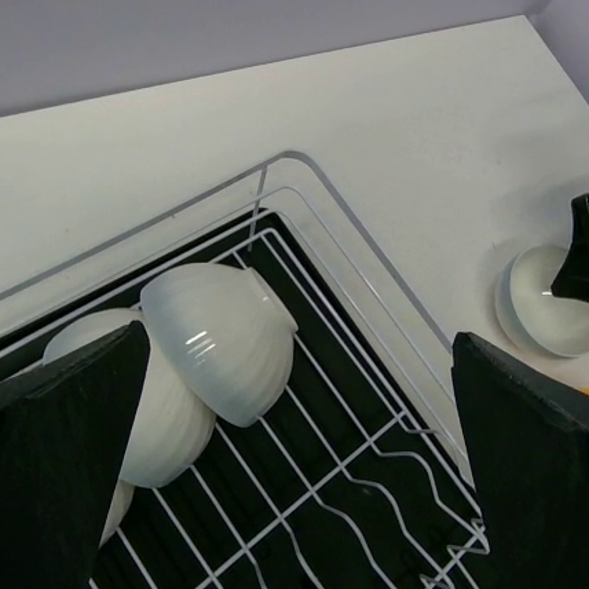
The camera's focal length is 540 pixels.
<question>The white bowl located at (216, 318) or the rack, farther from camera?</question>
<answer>the rack</answer>
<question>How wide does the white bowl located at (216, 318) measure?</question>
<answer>105 millimetres</answer>
